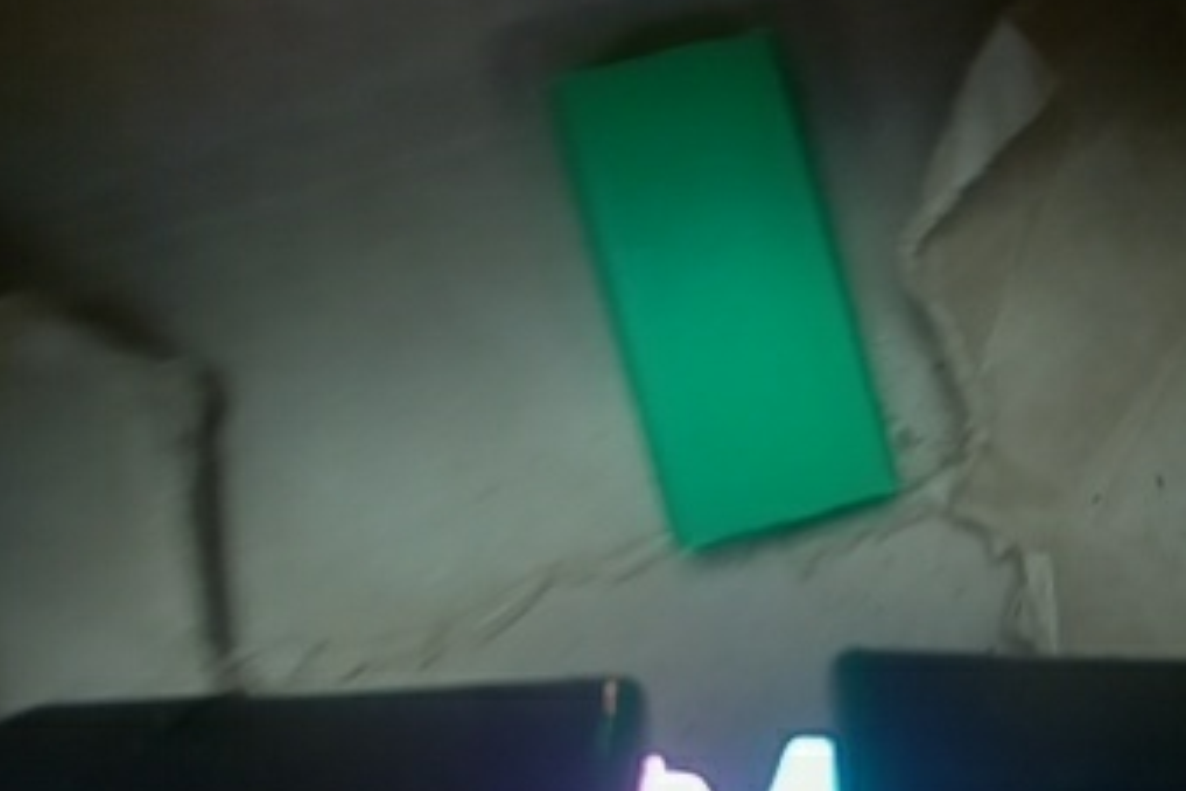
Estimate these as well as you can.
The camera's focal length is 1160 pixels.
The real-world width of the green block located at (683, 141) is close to 3 centimeters.
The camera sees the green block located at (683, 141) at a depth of 16 centimeters.
